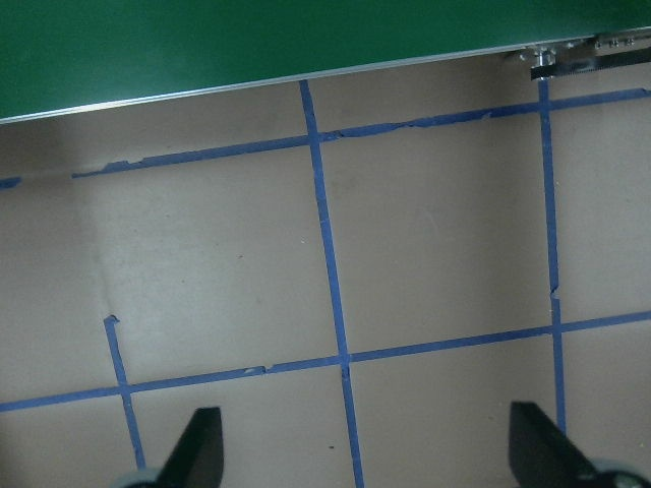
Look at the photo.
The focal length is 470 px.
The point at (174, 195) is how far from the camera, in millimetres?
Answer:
roughly 495mm
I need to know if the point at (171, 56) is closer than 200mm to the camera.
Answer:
no
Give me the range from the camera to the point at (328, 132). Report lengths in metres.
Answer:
roughly 0.487m
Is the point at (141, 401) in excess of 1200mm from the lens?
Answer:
no
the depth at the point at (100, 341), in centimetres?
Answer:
roughly 52.0cm
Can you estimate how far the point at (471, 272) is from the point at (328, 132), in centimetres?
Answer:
roughly 21.8cm
